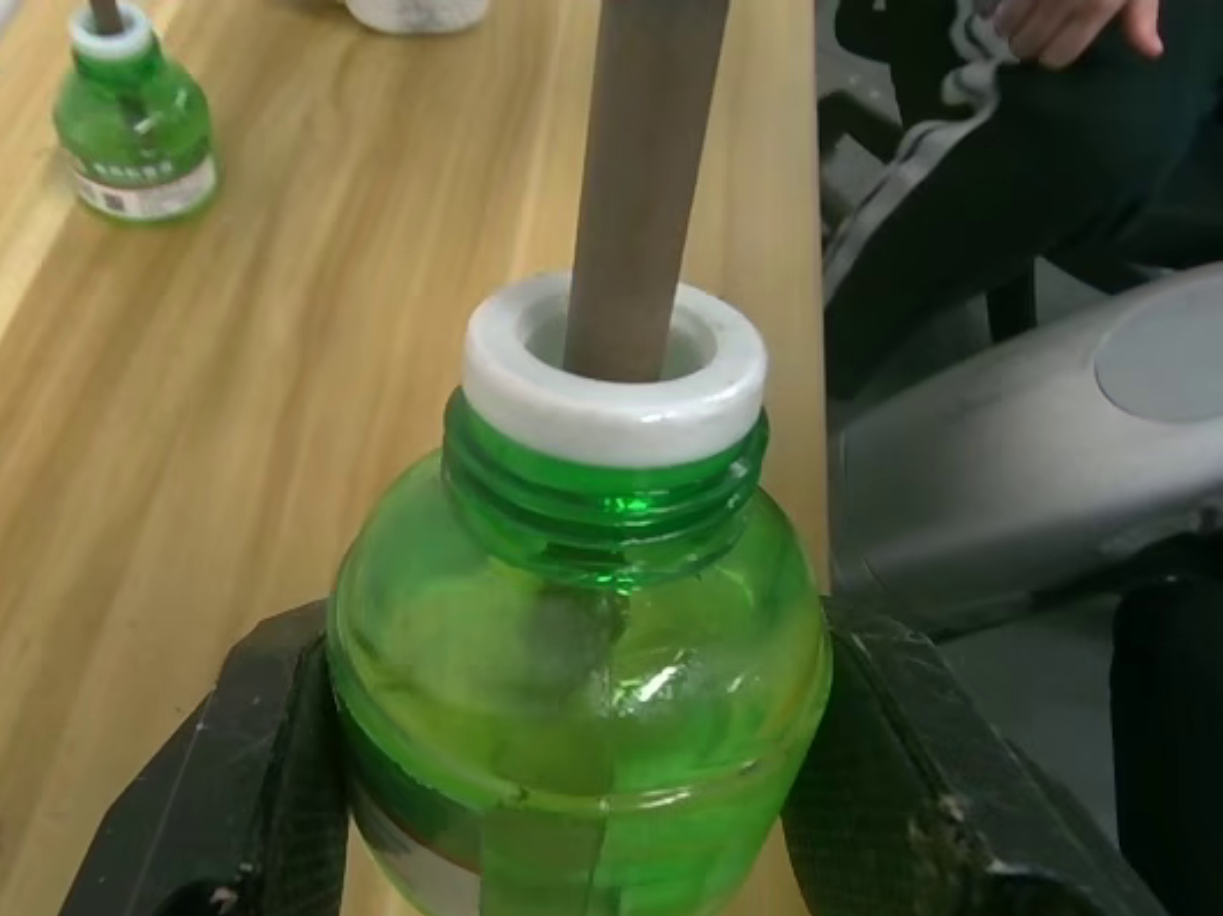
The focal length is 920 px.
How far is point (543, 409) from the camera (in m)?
0.06
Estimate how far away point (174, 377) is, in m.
0.25
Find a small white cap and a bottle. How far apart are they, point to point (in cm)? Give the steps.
Small white cap: at (686, 416), depth: about 6.1 cm
Bottle: at (580, 635), depth: about 6.7 cm
Offset across the image: about 1.6 cm
Depth offset = 6.7 - 6.1 = 0.6 cm
Straight-line distance = sqrt(offset across the image^2 + depth offset^2) = sqrt(1.6^2 + 0.6^2) = 1.7 cm
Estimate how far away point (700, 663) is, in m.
0.07
